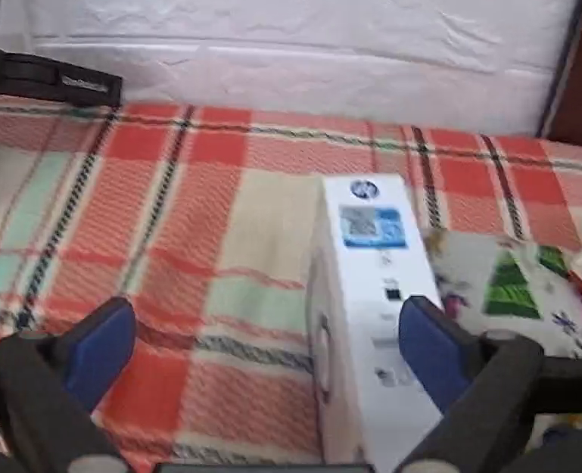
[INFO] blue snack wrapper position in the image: not in frame
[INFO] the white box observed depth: 167 mm
